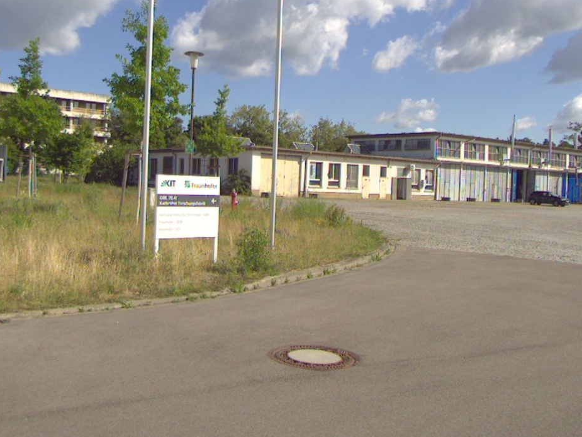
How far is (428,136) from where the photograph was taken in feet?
234

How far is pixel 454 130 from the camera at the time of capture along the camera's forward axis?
7378 centimetres

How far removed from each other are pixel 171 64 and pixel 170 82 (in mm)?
474

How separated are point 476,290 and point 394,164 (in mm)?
58239

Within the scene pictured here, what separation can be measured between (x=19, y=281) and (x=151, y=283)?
169 centimetres

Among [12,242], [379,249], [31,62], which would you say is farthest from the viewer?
[31,62]

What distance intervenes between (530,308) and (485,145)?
7395 cm

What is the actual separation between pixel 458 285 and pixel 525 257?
5004 mm

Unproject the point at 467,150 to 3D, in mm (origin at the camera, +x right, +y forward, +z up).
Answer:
(20609, 76154, 7905)

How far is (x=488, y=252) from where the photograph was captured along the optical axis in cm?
1461

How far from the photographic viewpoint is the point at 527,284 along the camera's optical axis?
33.5 ft

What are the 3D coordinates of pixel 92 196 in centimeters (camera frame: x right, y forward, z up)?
(-555, 1681, 60)

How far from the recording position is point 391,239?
1743 cm

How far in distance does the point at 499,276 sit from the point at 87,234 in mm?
7668

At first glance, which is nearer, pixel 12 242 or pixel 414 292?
pixel 414 292

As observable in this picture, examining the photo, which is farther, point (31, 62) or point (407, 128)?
point (407, 128)

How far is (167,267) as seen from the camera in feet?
30.2

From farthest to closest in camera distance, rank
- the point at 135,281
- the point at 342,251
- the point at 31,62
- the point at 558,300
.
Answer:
the point at 31,62 > the point at 342,251 > the point at 558,300 > the point at 135,281

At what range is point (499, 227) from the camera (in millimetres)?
23551

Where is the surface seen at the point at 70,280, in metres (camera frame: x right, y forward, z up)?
(-2.86, 7.79, -0.78)

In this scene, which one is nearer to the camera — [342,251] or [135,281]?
[135,281]

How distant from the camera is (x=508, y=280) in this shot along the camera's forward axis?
10379 mm

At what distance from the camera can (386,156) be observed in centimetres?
6562
